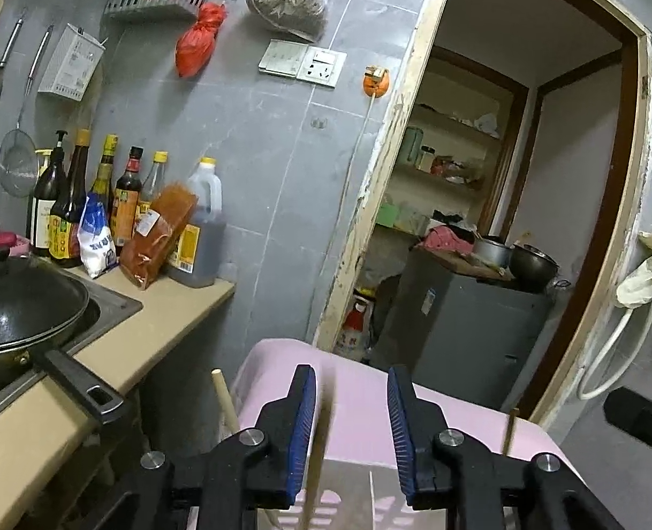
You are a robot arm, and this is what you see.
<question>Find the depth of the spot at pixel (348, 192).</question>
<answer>The picture puts the spot at pixel (348, 192) at a depth of 66.9 centimetres.</answer>
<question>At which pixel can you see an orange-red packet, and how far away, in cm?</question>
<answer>(157, 236), 55.7 centimetres</answer>
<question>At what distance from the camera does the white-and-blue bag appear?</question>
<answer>In camera coordinates, the white-and-blue bag has a depth of 53.1 centimetres.</answer>
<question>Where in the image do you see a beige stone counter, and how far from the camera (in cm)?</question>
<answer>(175, 327), 46.3 centimetres</answer>
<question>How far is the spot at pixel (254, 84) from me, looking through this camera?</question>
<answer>The z-distance from the camera to the spot at pixel (254, 84) is 62.1 centimetres.</answer>
